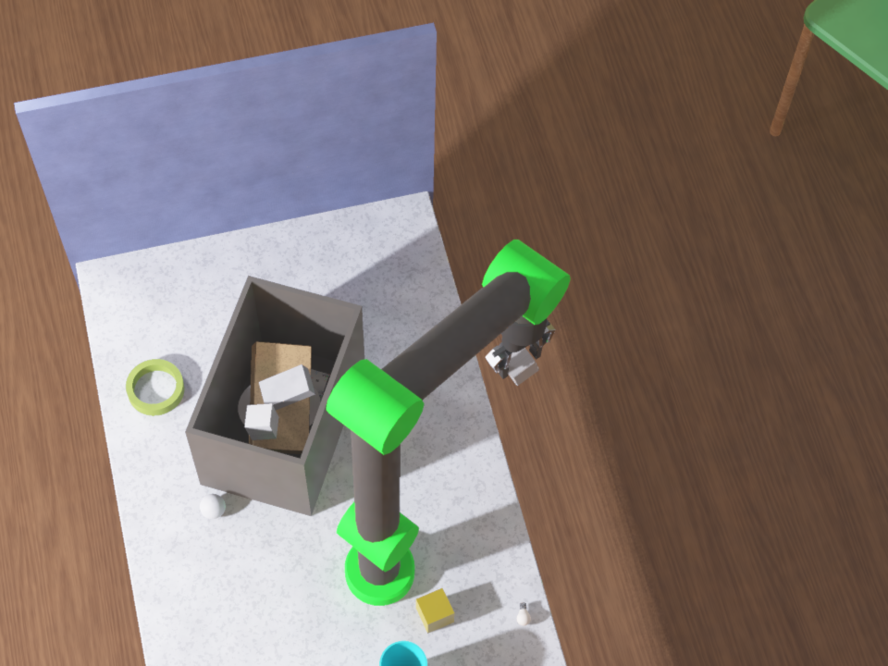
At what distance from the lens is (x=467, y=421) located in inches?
116.22

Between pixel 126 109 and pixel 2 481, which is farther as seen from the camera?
pixel 2 481

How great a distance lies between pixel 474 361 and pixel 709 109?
1525 millimetres

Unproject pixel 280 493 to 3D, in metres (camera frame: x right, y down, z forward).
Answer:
(-0.271, 0.267, 2.810)

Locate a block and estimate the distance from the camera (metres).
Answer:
[262, 422], 2.729 metres

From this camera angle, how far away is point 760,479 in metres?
3.795

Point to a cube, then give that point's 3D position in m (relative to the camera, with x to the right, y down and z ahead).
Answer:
(522,366), at (0.126, 0.054, 2.720)

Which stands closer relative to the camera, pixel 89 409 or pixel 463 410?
pixel 463 410

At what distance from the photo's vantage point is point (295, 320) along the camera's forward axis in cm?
290.3

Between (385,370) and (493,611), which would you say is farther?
(493,611)

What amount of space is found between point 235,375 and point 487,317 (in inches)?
26.01

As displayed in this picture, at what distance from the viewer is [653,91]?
4.285 metres

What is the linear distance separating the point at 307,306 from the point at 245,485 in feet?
1.037

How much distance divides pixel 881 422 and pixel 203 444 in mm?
1802

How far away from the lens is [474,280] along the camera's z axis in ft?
13.191

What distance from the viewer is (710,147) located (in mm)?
4208

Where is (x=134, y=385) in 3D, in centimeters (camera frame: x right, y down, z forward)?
(-54.3, 9.2, 296.7)

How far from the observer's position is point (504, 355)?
2.657m

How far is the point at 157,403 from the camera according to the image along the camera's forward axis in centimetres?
293.1
